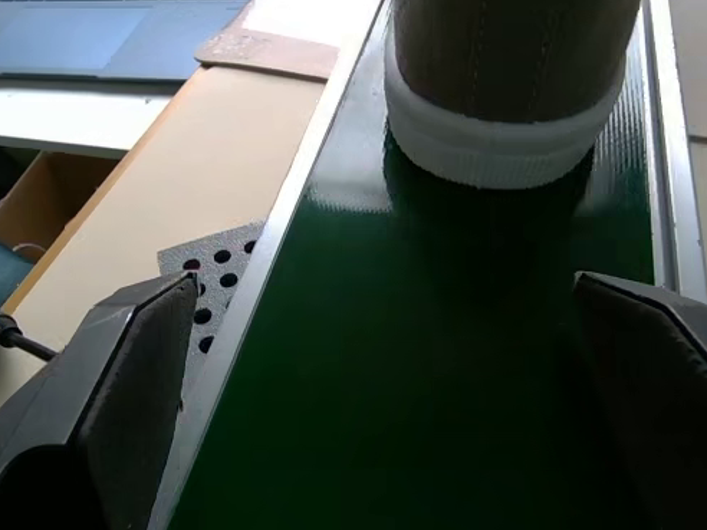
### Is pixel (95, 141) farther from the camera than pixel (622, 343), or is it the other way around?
pixel (95, 141)

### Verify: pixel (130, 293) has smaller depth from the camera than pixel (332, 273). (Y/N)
Y

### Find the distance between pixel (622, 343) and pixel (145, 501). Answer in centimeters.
7.1 centimetres

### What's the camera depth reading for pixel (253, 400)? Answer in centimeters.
10.8 centimetres

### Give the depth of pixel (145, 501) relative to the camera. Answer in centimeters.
7.3 centimetres

